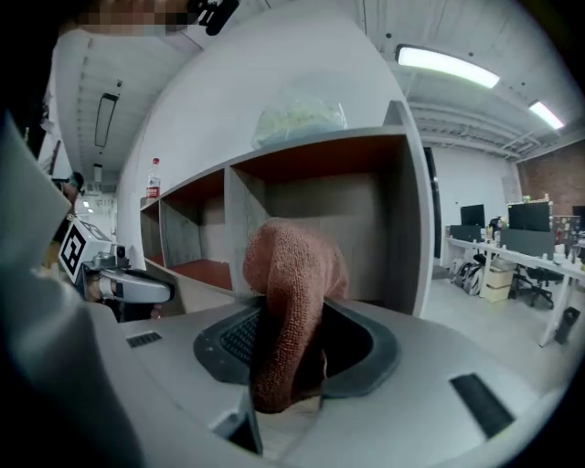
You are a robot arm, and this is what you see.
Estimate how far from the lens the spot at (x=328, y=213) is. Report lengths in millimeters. The spot at (x=328, y=213) has a depth from the camera of 279 mm.
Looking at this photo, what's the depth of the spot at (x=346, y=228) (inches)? From where the picture was taken, the spot at (x=346, y=228) is about 10.6 in away.
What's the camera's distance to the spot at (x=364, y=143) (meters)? The distance between the lens and the spot at (x=364, y=143) is 0.145 m.
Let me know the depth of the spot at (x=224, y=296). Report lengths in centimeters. The distance from the camera to the spot at (x=224, y=296) is 41.1 cm.
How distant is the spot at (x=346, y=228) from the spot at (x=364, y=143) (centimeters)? From the spot at (x=364, y=143) to the spot at (x=346, y=228) it is 16.1 cm.
